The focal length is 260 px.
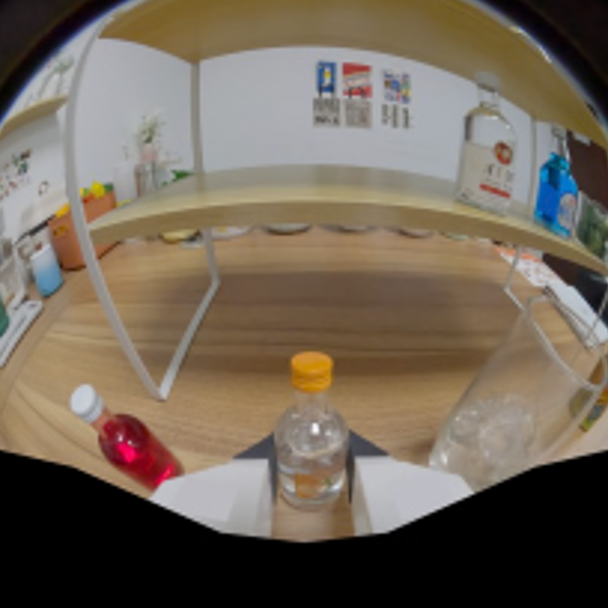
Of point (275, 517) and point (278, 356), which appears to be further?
point (278, 356)

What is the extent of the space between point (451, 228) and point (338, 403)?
15.7 cm

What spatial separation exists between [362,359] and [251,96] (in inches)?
76.19

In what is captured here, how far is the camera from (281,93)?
1.359 meters

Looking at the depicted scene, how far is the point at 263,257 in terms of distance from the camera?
0.433 meters

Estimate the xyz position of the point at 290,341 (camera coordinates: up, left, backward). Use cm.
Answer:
(-3.8, 1.4, -26.4)

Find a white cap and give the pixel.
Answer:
(87, 403)

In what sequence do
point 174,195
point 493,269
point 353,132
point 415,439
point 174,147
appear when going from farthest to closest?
point 353,132
point 174,147
point 493,269
point 415,439
point 174,195

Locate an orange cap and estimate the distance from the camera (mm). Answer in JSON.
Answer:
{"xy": [311, 371], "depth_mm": 89}

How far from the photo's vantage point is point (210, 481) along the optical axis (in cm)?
7.1

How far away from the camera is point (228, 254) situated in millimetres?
445

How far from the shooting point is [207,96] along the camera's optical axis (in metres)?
1.330

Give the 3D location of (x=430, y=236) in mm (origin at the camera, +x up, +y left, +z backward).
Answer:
(156, -292, -539)

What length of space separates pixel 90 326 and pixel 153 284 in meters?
0.126

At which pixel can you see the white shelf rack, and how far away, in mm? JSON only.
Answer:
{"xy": [195, 213], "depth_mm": 105}

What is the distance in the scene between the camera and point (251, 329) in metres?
0.280

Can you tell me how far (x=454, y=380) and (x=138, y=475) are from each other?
267 mm

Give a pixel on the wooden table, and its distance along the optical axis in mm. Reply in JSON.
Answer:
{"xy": [269, 323], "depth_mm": 288}

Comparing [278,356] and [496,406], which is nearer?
[496,406]

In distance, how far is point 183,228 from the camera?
4.30 inches

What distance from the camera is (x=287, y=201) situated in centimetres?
10.3
